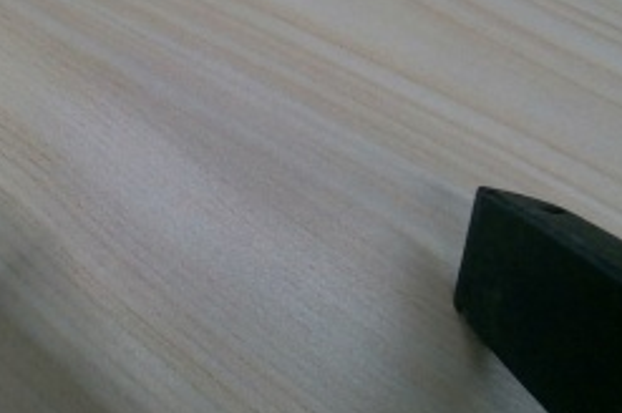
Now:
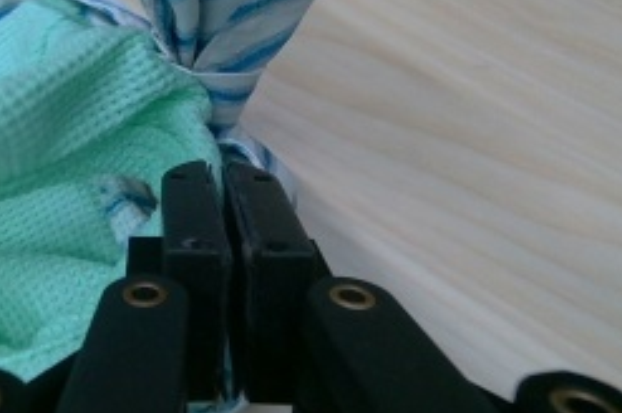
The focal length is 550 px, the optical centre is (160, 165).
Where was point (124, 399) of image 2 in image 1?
on the gripper
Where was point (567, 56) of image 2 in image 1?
out of view
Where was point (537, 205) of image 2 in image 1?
out of view
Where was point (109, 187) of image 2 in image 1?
out of view
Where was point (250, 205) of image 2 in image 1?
on the gripper
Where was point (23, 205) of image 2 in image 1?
out of view
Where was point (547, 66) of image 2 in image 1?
out of view
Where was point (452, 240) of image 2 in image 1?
out of view
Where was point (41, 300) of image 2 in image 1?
out of view
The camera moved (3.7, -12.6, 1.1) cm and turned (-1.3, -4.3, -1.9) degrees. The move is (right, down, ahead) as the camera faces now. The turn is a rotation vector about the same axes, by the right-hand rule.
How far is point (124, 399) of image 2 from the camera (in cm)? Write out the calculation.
Match in image 1: it moves with the camera, so can't triangulate
Depth: about 5.4 cm
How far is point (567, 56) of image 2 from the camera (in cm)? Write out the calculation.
Match in image 1: out of view, so can't triangulate
Depth: about 17.1 cm
